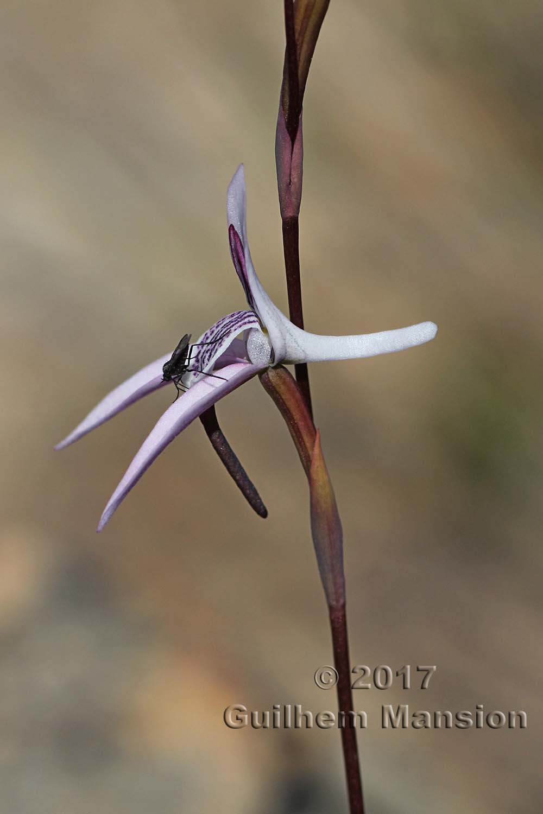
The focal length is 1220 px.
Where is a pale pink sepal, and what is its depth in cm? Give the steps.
Location: (177, 426)
Opposite edges: (97, 530), (239, 362)
Apparent size = √((239 − 97)² + (530 − 362)²) = 220 px
Real size ≈ 1.7 cm
Distance from the camera = focal length × real size / apparent size = 1220 × 1.7 / 220 = 9.4 cm
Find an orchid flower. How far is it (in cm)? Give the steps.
Location: (231, 356)
Opposite edges: (55, 447), (433, 324)
Apparent size = √((433 − 55)² + (447 − 324)²) = 398 px
Real size ≈ 3.3 cm
Distance from the camera = focal length × real size / apparent size = 1220 × 3.3 / 398 = 10.1 cm
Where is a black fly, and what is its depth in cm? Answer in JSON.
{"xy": [182, 364], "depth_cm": 10.3}
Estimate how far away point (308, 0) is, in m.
0.096
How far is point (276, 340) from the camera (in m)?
0.099
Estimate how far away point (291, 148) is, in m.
0.101
